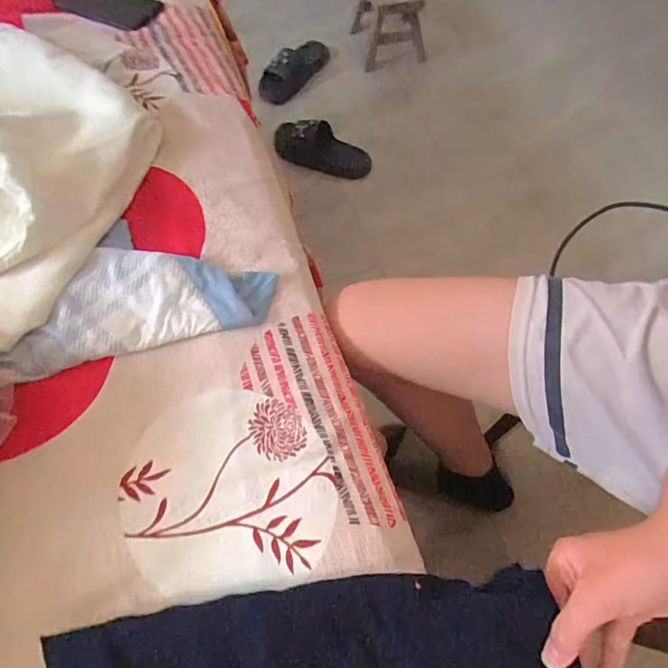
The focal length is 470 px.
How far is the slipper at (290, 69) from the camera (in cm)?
134.0
